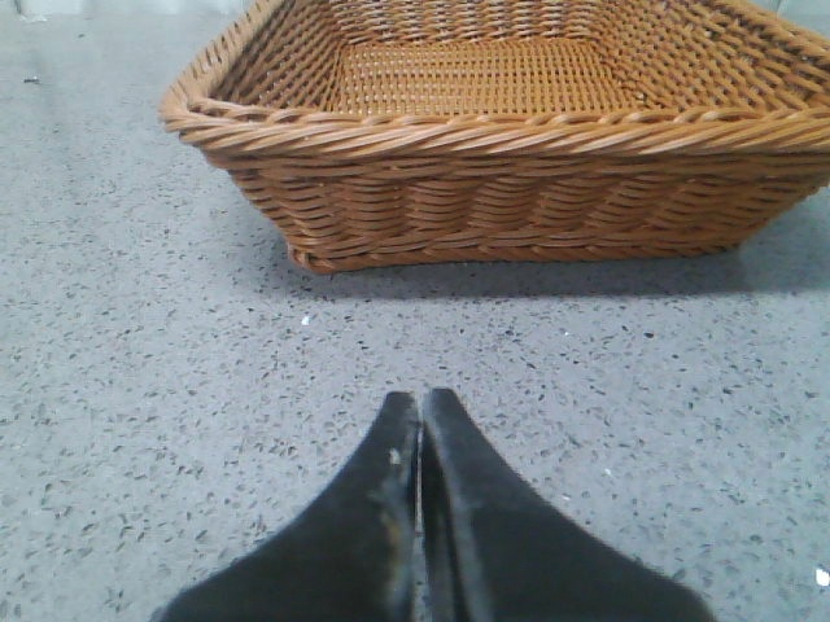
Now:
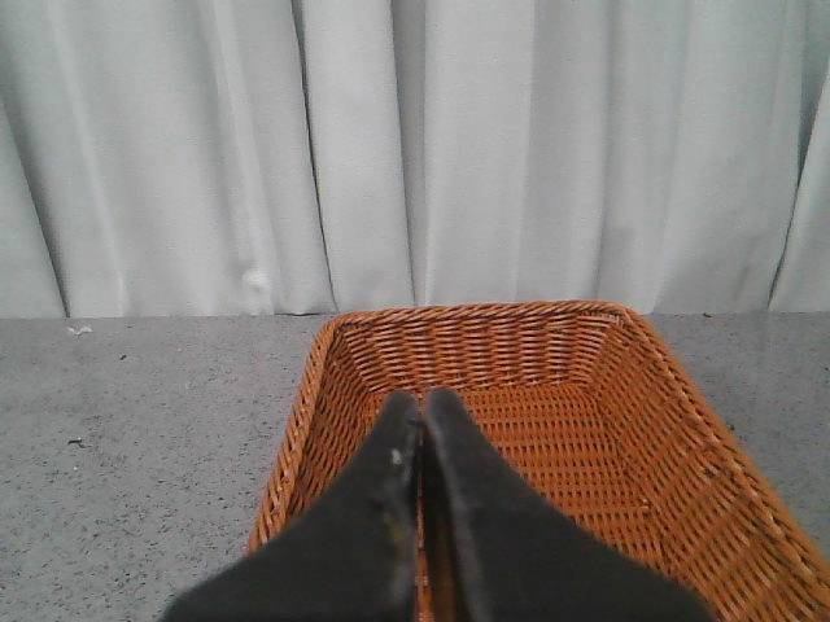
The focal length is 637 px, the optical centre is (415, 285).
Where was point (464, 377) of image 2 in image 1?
[453, 32]
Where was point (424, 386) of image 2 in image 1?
[408, 39]
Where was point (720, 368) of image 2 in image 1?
hidden
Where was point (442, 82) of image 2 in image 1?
out of view
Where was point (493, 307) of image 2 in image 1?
out of view
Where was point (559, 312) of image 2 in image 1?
out of view
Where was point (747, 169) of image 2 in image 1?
out of view
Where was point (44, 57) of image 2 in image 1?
out of view
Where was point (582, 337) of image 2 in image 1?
out of view
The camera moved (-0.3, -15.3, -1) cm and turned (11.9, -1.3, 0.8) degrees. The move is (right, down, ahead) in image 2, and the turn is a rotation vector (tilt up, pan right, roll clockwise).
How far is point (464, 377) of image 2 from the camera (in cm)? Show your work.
Match in image 1: (453, 32)
Lens distortion: small
Corrected for the turn = (453, 32) rotated by (-11.9, 1.3, -0.8) degrees = (463, 175)
Disparity in y = 175 - 377 = -202 px
Pixels from centre = 175 - 285 = -110 px
Depth = (focal length × move down - pixels from centre × move ahead) / disparity = (637 × (-15.3) - (-110) × (-1)) / (-202) = (-9746.1 - 110) / (-202) = -9856.1 / (-202) = 48.8 cm
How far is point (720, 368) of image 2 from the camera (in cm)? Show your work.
Match in image 1: hidden, so can't triangulate
Depth ≈ 53.6 cm
